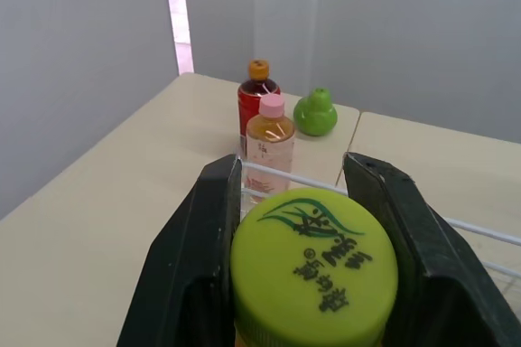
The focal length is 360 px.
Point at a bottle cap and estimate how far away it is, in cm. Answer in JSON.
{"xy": [271, 102], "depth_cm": 41.6}
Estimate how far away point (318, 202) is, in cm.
7.7
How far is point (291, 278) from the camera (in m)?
0.063
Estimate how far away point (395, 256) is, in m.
0.066
